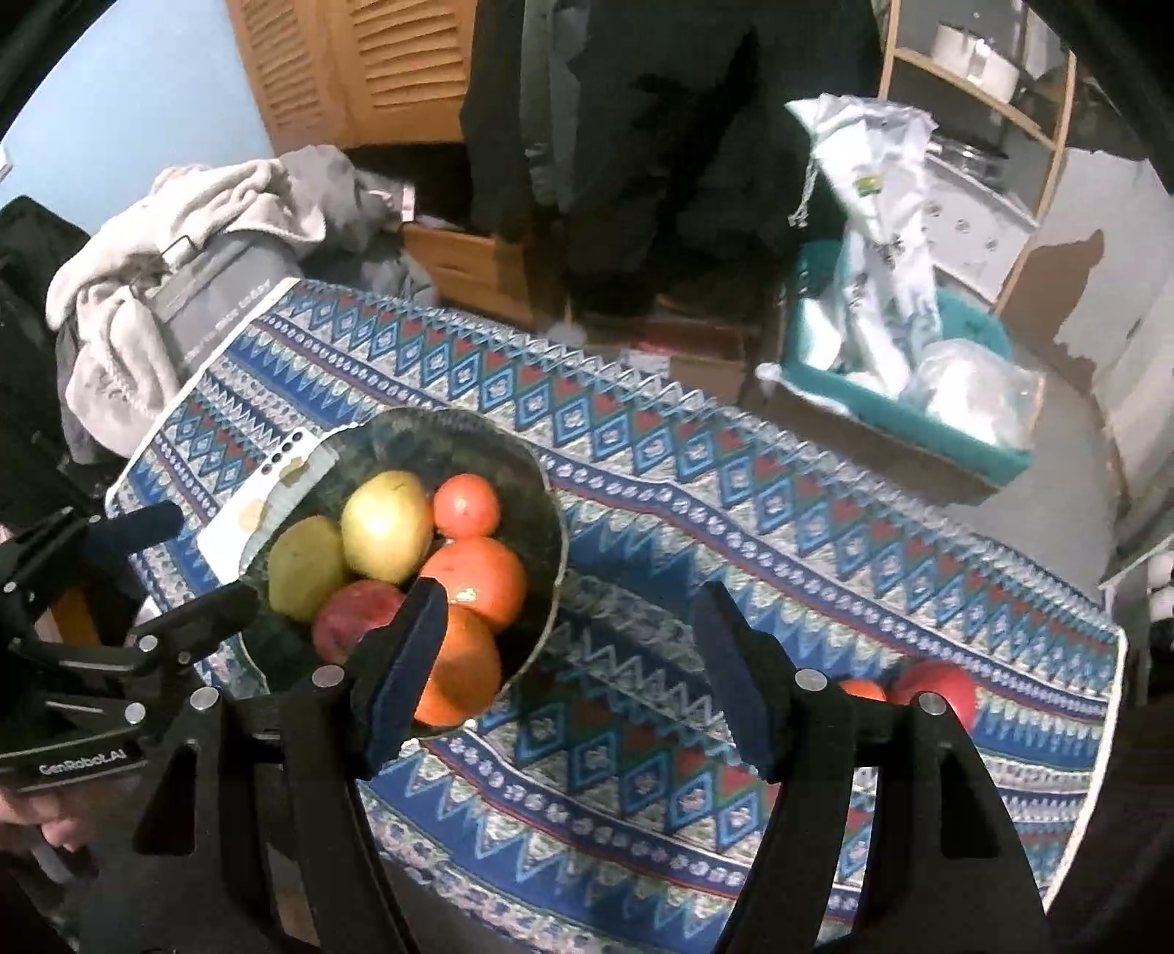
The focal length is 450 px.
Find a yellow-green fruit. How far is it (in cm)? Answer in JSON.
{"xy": [307, 568], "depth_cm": 26.0}
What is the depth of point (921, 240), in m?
0.386
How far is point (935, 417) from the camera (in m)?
0.355
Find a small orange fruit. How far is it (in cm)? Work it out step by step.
Location: (478, 571)
Opposite edges: (443, 547), (521, 609)
Span in pixels = sqrt((521 - 443)^2 + (609 - 547)^2) = 100 px
Actual span ≈ 5.9 cm
Depth = focal length * actual span / span in pixels = 450 * 5.9 / 100 = 26.6 cm
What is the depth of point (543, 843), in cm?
19.3
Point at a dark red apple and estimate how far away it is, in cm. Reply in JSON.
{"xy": [360, 607], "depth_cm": 23.1}
